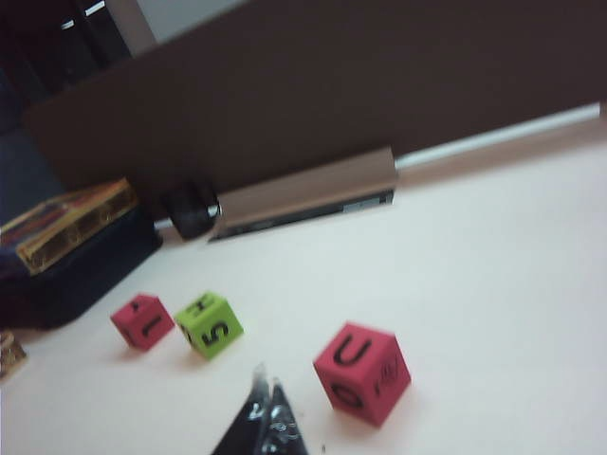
How close are the fingertips to the lime-green block, distance-wise? 16.4 in
